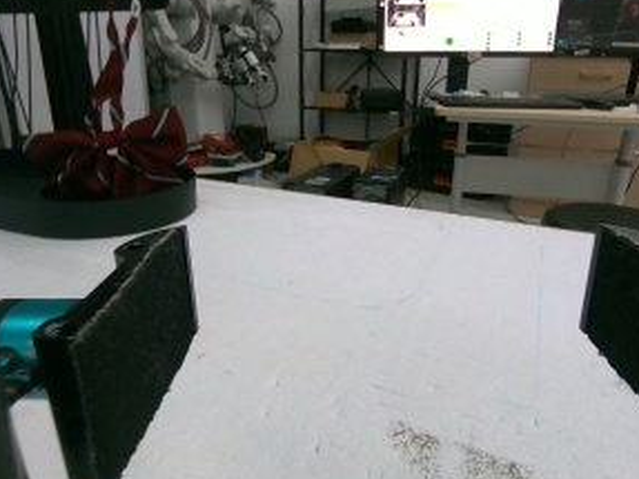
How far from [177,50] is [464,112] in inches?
79.28

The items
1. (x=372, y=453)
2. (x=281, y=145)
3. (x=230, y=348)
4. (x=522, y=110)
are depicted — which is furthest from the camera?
(x=281, y=145)

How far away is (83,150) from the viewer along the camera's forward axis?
0.411 m

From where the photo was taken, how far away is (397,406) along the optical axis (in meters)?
0.201

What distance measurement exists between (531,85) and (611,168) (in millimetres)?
759

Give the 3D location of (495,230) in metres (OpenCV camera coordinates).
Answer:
(0.148, -0.008, 0.402)

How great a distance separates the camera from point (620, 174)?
1.714 m

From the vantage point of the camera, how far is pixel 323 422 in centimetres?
19.3

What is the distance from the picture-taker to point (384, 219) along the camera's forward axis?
1.413ft

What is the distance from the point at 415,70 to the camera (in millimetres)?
3126

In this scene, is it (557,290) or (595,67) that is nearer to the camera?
(557,290)

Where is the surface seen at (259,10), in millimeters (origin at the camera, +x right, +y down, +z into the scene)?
(-404, -1556, 3267)

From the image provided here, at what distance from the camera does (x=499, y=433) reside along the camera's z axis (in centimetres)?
18.6

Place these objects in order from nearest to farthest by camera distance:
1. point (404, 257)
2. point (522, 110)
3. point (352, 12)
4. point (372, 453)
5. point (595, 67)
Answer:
1. point (372, 453)
2. point (404, 257)
3. point (522, 110)
4. point (595, 67)
5. point (352, 12)

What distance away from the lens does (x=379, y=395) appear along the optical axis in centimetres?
20.7

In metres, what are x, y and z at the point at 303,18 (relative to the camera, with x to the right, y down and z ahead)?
(-0.102, -1.480, 3.226)

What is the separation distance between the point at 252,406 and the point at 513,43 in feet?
5.775

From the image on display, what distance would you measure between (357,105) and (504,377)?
10.342ft

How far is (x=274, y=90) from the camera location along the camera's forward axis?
3589mm

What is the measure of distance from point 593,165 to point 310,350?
1.998 metres

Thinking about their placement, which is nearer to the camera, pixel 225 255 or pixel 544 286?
pixel 544 286

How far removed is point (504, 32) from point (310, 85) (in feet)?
6.850

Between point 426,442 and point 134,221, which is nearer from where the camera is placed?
point 426,442
